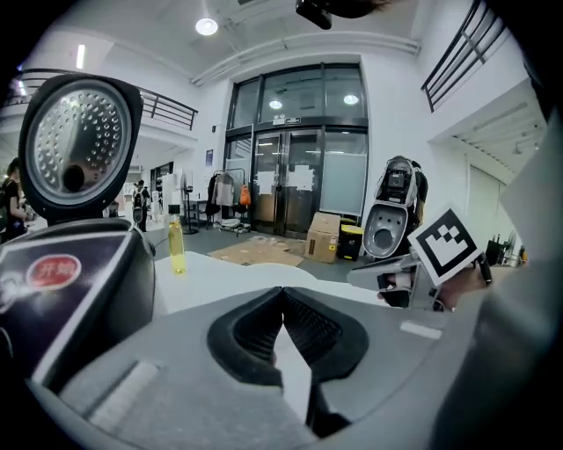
The camera sees the spot at pixel (337, 149) at a depth of 2.45 meters.
The camera sees the spot at pixel (299, 163) at a depth of 2.77 meters.
The camera sees the spot at pixel (331, 214) at a depth of 2.45 meters.
The camera sees the spot at pixel (389, 287) at a depth of 0.14 meters.
